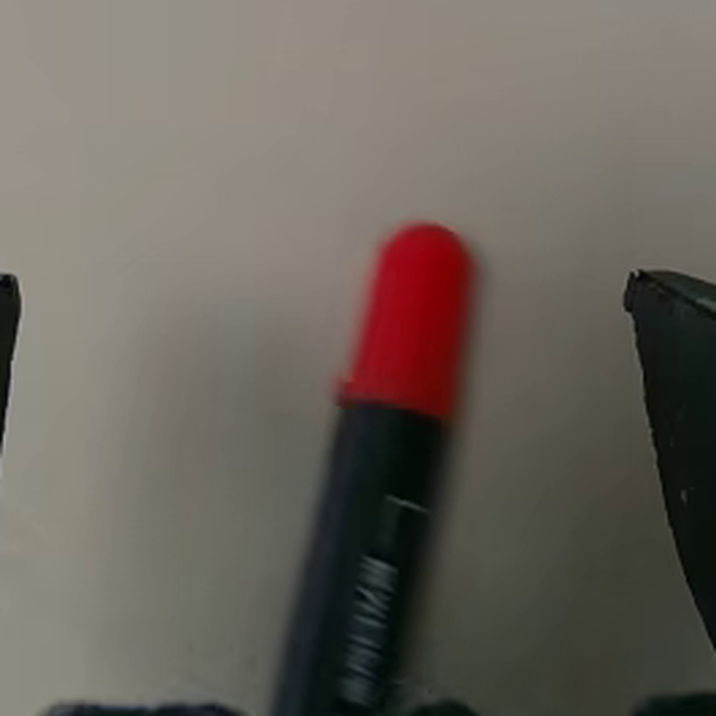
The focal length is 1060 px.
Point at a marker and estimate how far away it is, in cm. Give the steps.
Location: (402, 386)
Edge pixels: (328, 487), (428, 509)
Size in pixels = sqrt((428 - 328)^2 + (509 - 487)^2) = 102 px
Real size: about 1.7 cm
Depth = focal length * real size / size in pixels = 1060 * 1.7 / 102 = 17.7 cm
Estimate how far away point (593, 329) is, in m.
0.187
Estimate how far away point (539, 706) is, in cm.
16.8
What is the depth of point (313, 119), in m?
0.201
